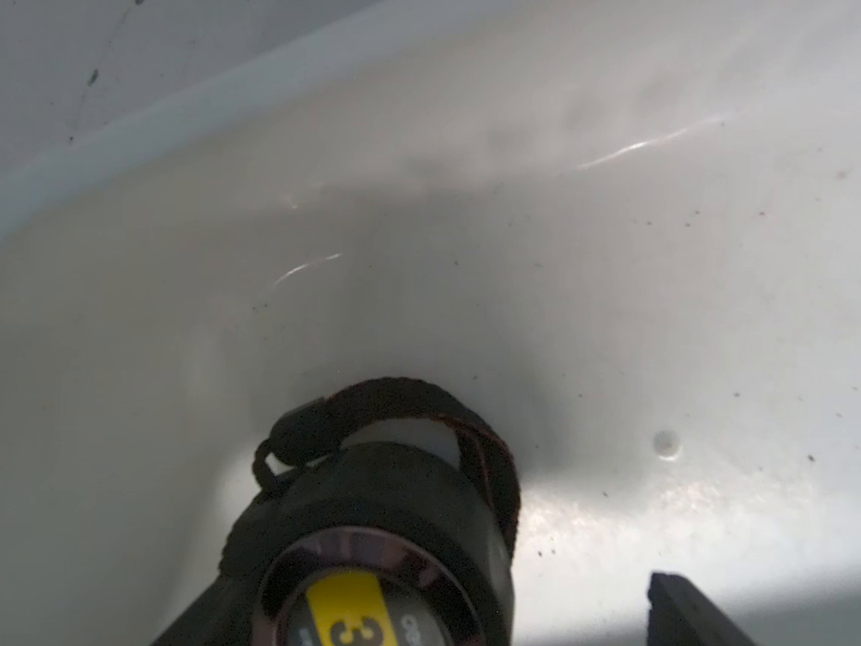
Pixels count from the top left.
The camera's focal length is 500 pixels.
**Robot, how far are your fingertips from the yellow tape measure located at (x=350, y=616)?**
1.9 centimetres.

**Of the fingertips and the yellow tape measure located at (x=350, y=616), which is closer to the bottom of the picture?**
The yellow tape measure located at (x=350, y=616).

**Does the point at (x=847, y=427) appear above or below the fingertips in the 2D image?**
Above.

